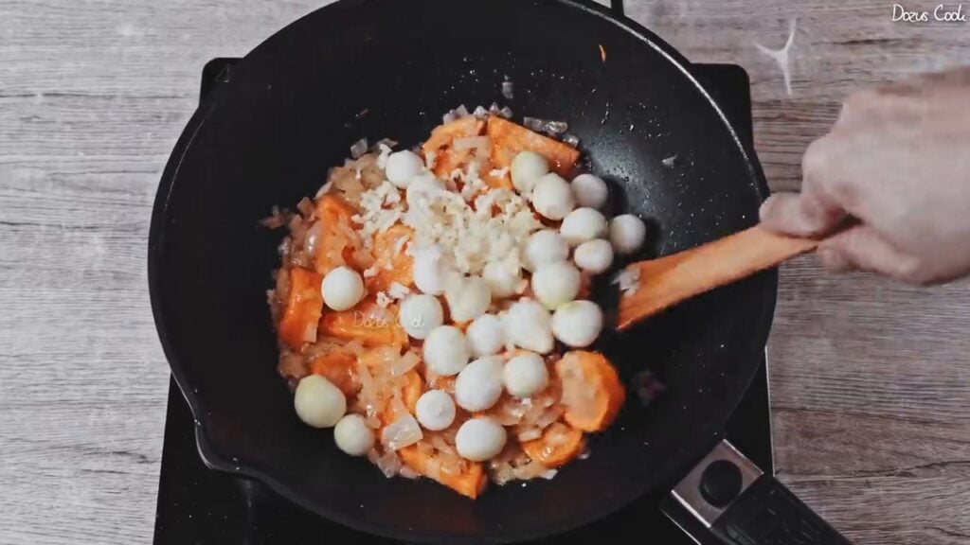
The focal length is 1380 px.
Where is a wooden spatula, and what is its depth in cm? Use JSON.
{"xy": [703, 270], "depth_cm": 63.9}
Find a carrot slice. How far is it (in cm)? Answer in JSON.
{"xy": [365, 325], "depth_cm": 69.2}
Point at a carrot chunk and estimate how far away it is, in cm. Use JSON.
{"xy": [453, 482], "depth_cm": 65.2}
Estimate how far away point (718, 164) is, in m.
0.676
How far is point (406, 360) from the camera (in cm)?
67.8
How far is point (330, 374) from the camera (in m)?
0.676
